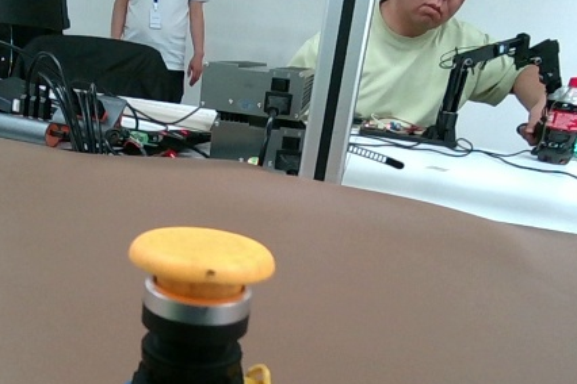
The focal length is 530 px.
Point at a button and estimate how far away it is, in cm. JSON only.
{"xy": [194, 358], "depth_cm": 13.0}
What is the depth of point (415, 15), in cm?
135.6
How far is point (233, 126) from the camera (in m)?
0.602
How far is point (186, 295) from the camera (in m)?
0.125
